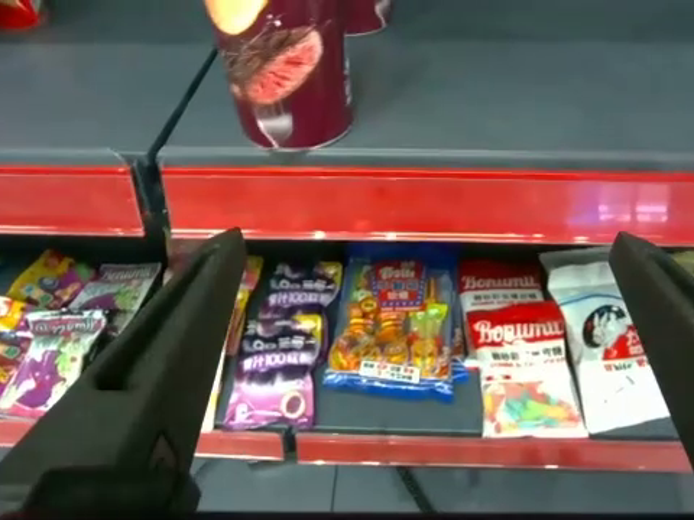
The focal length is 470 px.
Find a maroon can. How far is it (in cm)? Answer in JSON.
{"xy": [278, 35], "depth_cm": 21.3}
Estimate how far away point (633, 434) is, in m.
0.569
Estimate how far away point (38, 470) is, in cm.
6.5
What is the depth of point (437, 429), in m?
0.574
